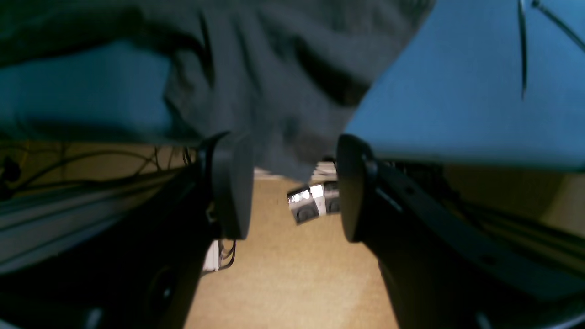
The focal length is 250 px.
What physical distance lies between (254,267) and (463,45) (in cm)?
106.9

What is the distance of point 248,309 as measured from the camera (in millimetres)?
1096

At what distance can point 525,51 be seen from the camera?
21.5 centimetres

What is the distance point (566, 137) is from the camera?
22.4 centimetres

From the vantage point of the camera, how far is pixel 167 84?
0.672 ft

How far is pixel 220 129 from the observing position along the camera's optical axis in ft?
0.68

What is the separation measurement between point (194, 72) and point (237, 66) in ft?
0.12

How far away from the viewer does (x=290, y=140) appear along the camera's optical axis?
212mm

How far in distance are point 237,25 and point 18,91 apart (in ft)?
0.62

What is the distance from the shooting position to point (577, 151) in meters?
0.23

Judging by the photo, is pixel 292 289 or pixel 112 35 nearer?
pixel 112 35

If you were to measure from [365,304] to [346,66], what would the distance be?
1.17 metres

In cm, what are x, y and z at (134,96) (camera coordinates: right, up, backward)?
(-13.1, 5.7, -20.6)

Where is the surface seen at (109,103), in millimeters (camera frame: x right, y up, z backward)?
(-152, 50, -206)

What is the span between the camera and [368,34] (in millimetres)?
206

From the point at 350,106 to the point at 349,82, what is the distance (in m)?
0.02

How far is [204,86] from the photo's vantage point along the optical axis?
20.5cm

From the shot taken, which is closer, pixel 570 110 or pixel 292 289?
pixel 570 110

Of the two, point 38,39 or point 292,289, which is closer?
point 38,39

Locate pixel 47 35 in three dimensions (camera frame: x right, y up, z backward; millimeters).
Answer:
(-197, 104, -197)

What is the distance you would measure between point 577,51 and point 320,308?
3.796ft
